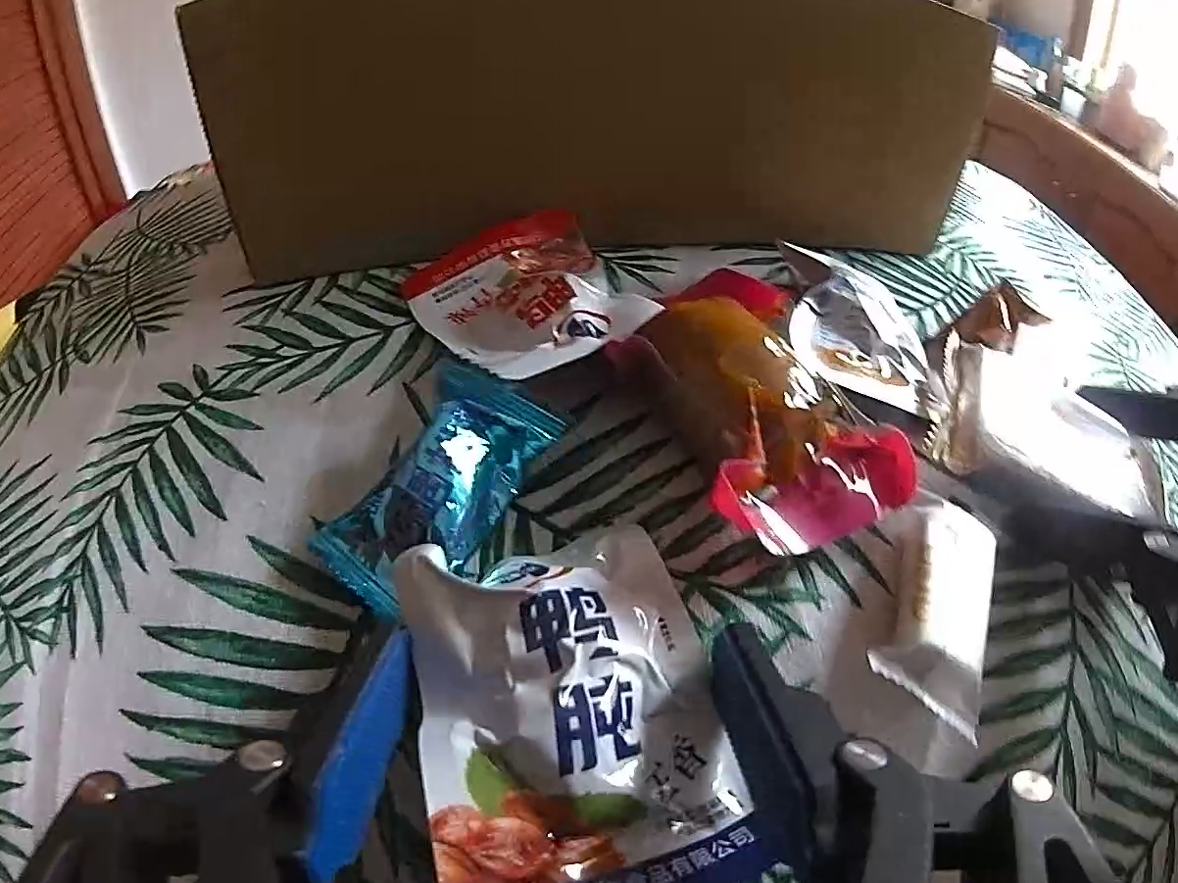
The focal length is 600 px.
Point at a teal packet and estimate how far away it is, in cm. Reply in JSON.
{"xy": [445, 496], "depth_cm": 13.3}
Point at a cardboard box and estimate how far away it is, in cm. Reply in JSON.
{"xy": [390, 102], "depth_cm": 16.3}
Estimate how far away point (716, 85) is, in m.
0.170
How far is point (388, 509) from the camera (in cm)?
13.2
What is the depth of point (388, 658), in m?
0.102
